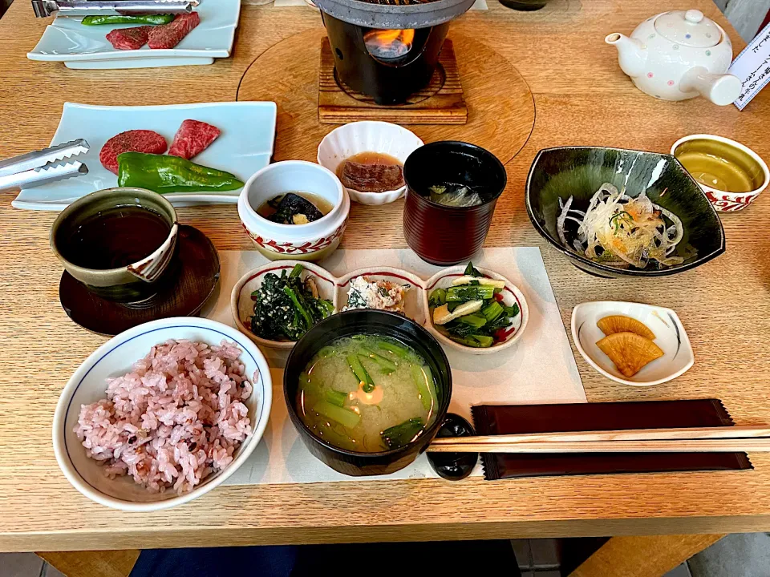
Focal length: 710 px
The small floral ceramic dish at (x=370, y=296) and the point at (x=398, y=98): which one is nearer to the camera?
The small floral ceramic dish at (x=370, y=296).
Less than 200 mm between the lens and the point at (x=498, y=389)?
Nope.
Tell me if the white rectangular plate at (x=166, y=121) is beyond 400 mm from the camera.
Yep.
